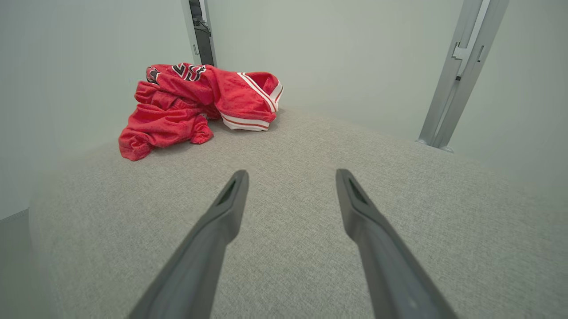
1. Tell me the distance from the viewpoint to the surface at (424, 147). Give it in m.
around 0.358 m
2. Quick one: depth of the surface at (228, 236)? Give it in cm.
around 8.2 cm
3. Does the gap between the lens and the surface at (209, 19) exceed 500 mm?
yes
